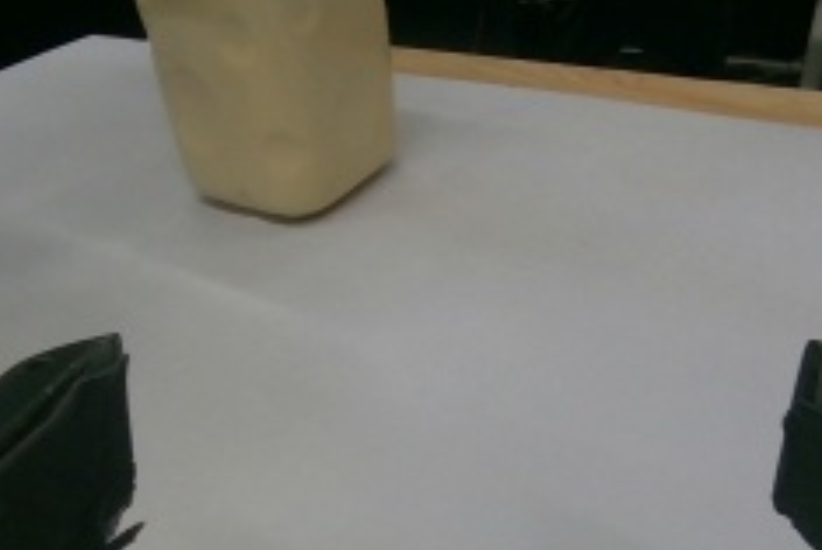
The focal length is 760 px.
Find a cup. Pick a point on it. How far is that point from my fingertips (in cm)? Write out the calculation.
Where the fingertips would meet: pixel (437, 379), depth: about 11.2 cm
Cup: pixel (267, 64), depth: about 29.1 cm
Ahead = object depth - fingertip depth = 29.1 - 11.2 = 17.9 cm
Right of the fingertips: about -5.1 cm
Down from the fingertips: about -11.0 cm
Total distance = sqrt(ahead^2 + right^2 + down^2) = sqrt(17.9^2 + (-5.1)^2 + (-11.0)^2) = 21.6 cm
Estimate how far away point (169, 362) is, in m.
0.269
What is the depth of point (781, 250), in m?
0.278
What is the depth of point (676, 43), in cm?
170.0
